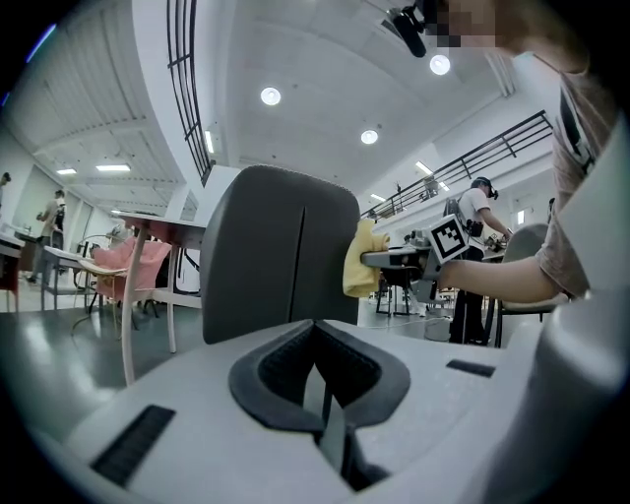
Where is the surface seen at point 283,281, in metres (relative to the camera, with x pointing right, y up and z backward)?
(-0.065, -0.064, -0.298)

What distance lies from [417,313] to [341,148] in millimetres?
6190

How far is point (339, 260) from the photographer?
350 mm

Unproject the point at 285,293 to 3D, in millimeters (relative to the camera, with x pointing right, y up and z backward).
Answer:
(-60, -91, -300)

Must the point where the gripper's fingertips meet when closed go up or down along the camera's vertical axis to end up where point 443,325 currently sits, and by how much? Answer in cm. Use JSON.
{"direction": "down", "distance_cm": 101.6}

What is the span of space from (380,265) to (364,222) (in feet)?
0.319

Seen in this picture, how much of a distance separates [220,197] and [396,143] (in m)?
6.123

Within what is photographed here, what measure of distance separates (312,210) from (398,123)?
594.5cm

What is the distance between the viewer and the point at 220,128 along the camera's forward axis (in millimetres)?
3403

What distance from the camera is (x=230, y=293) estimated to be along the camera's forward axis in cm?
25.8

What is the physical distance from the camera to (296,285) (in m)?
0.310

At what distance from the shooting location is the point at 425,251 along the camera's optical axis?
0.718 ft

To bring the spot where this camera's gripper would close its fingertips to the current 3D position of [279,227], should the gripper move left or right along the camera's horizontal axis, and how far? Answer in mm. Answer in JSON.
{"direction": "left", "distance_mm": 80}

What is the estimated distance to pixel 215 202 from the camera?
3370 mm

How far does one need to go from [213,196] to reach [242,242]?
14.008 ft

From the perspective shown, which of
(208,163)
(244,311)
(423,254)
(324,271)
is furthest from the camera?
(208,163)

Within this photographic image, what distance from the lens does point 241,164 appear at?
641.1cm

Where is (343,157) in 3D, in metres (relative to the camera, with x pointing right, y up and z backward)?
(1.228, 3.977, -5.748)

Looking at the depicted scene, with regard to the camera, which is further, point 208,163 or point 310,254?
point 208,163

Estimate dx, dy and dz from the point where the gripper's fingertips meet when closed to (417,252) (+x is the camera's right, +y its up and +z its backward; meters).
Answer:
(0.172, 0.049, -0.120)

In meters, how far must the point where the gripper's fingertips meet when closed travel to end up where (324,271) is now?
0.225

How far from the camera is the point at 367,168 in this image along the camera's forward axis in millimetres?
5993

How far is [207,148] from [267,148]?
2507mm

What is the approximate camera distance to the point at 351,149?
5.210m

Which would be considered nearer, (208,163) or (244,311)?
(244,311)

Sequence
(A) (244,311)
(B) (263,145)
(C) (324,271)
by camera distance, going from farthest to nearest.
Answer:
(B) (263,145) > (C) (324,271) > (A) (244,311)

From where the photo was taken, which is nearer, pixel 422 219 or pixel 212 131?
pixel 422 219
